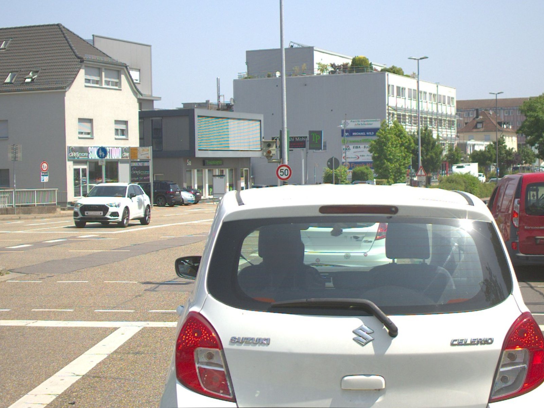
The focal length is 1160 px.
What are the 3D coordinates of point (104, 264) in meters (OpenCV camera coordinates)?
(-3.16, 1.14, 21.99)

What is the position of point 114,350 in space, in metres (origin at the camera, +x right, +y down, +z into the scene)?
(-1.46, 1.35, 10.84)

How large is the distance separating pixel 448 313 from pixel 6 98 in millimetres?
74993

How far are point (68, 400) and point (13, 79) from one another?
72034 millimetres

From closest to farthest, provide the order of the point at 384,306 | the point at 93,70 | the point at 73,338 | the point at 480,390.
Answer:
1. the point at 480,390
2. the point at 384,306
3. the point at 73,338
4. the point at 93,70

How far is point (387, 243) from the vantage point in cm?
457

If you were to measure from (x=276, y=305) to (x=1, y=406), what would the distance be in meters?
4.00

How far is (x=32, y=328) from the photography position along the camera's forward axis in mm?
12379

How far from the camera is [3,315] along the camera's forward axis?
13559 millimetres

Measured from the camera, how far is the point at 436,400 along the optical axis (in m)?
4.37

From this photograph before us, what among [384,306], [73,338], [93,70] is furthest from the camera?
[93,70]

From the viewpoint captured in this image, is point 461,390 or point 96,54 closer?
point 461,390

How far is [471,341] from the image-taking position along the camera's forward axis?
14.5 ft

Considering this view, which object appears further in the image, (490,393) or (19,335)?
(19,335)

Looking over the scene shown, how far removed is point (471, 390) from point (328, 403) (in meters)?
0.54

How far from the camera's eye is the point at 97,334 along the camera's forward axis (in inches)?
468

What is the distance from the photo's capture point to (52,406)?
26.6 feet

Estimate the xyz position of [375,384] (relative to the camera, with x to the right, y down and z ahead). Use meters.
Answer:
(0.39, 0.66, 4.33)

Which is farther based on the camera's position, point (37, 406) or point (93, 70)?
point (93, 70)

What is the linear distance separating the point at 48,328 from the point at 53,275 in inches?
282

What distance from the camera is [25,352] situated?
10.7m

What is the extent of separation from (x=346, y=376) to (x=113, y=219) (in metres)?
37.0

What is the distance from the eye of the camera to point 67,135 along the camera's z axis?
75.4 meters
